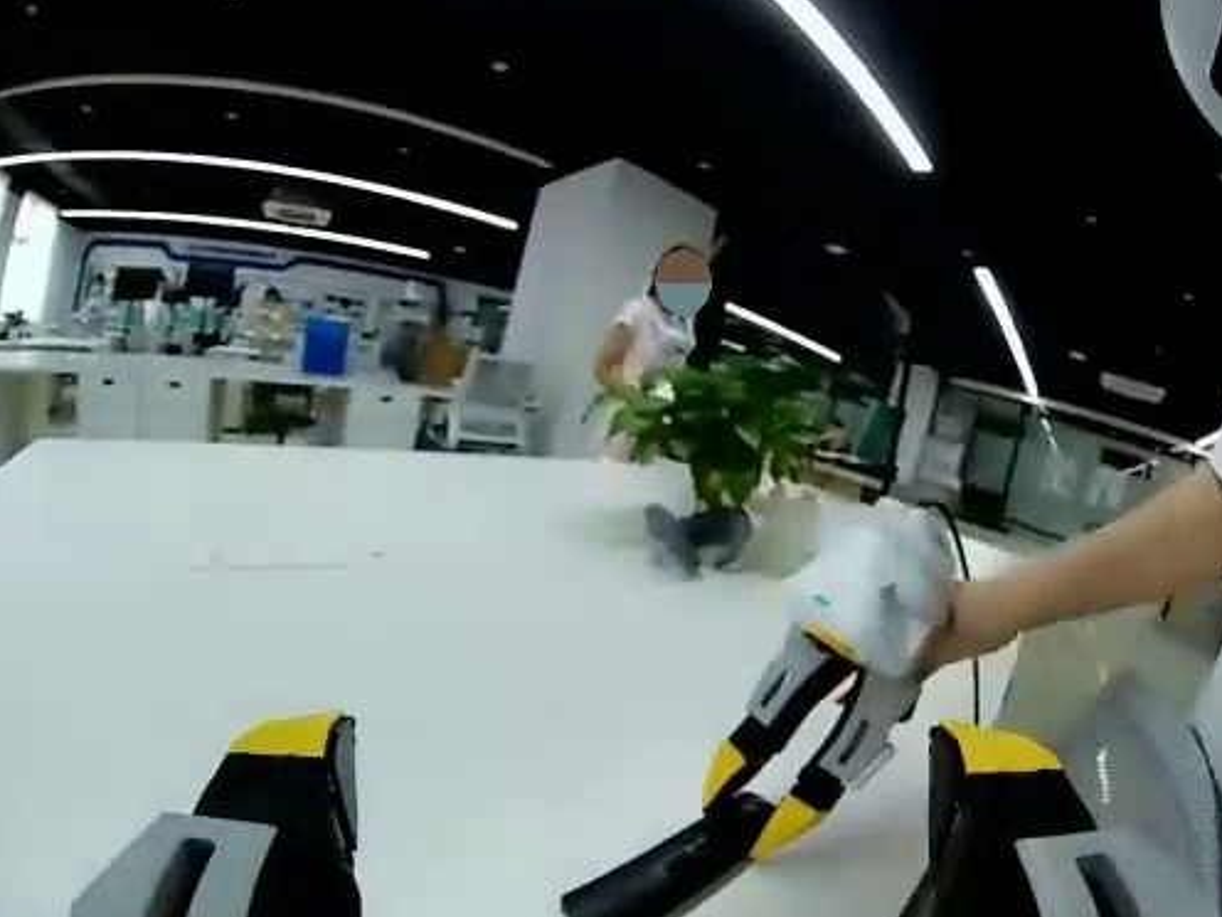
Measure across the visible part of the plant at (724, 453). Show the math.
Real span ~ 22.5 cm
Edge pixels: (704, 371), (737, 507)
Span in pixels = sqrt((737 - 704)**2 + (507 - 371)**2) = 140 px
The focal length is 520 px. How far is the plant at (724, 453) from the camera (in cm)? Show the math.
Distance from the camera = focal length * real span / span in pixels = 520 * 22.5 / 140 = 83.6 cm
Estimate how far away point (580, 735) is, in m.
0.339
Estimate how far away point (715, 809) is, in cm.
26.4
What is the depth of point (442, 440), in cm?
276.3
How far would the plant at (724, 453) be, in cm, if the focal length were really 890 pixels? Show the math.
Distance from the camera = focal length * real span / span in pixels = 890 * 22.5 / 140 = 143.0 cm
